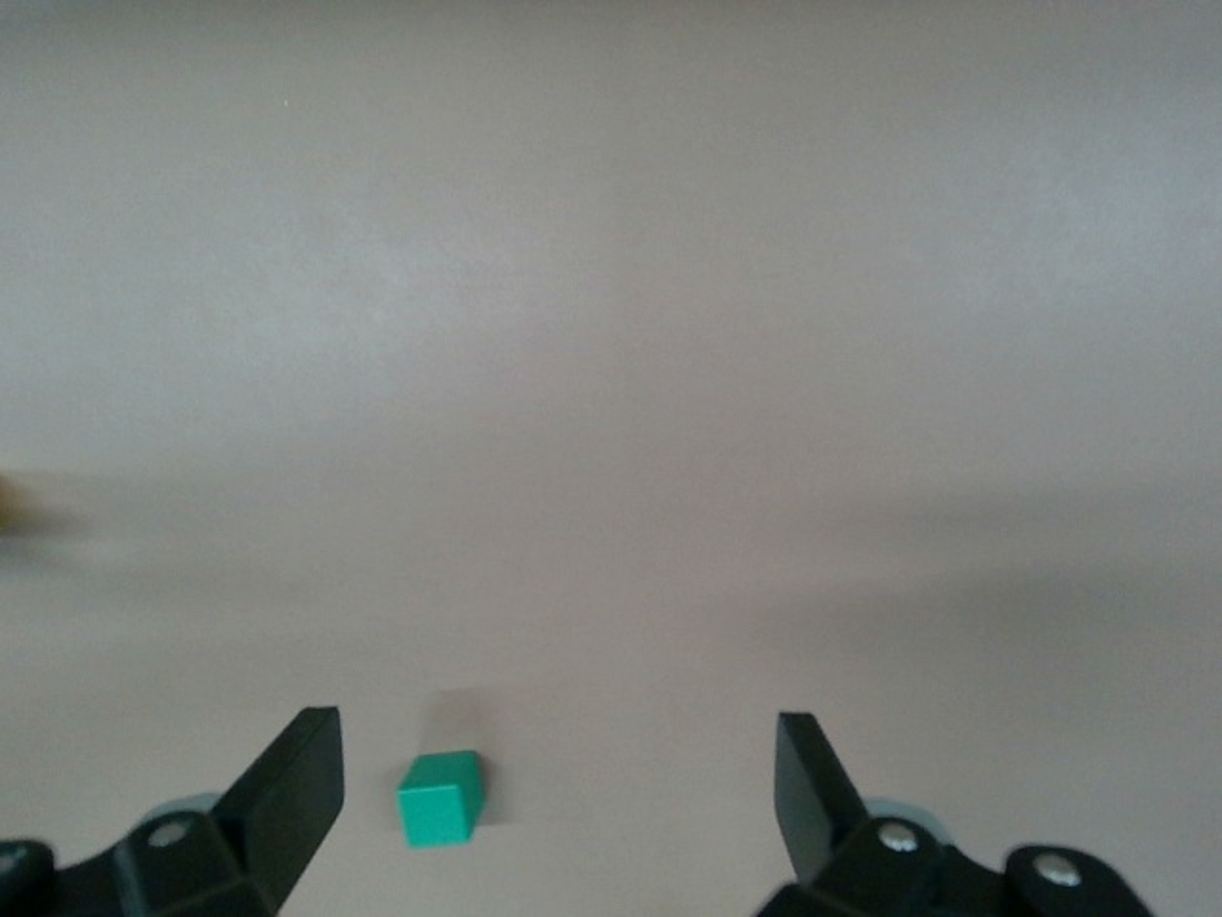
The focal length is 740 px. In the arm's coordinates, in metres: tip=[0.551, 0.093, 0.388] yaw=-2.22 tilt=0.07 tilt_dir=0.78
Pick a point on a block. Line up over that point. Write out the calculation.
Block: pixel (443, 784)
Where the gripper would land: (632, 485)
Error right in the picture ≈ -0.139 m
Error up in the picture ≈ -0.217 m
Picture right, in the arm's axes = (cos(yaw), sin(yaw)) = (cos(-2.22), sin(-2.22)) = (-0.605, -0.797)
Picture up, in the arm's axes = (-sin(yaw), cos(yaw)) = (0.797, -0.605)
Move = error right · picture right + error up · picture up = -0.139 · (-0.605, -0.797) + (-0.217) · (0.797, -0.605) = (-0.089, 0.242) m
Target = tip + move = (0.551, 0.093) + (-0.089, 0.242) = (0.462, 0.335) m
Length of the move = √((-0.089)² + 0.242²) = 0.258 m
Already lined up (within 0.02 m)? 0.258 ≥ 0.02, so no
